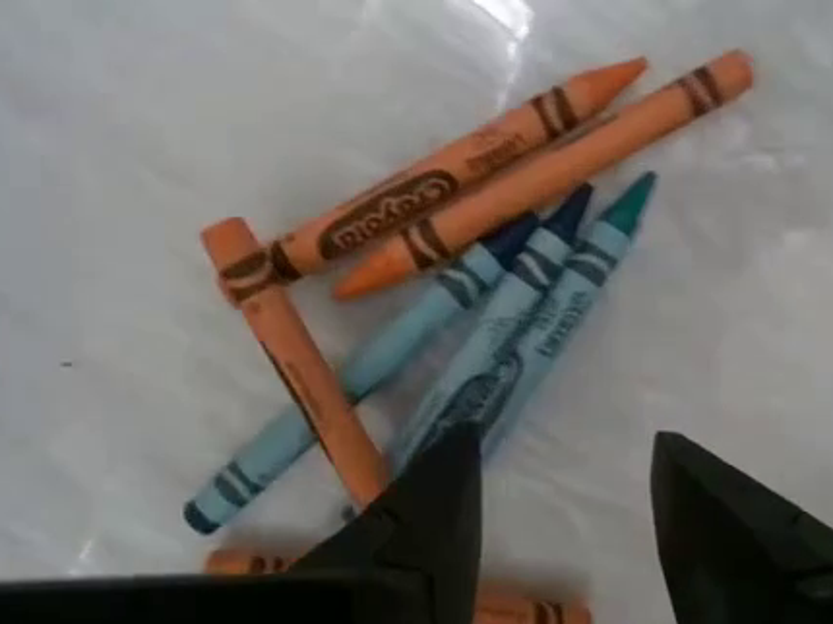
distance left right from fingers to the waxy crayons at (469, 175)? Close to 0.7 in to the left.
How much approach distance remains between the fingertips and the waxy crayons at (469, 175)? That'd be 1.4 in.
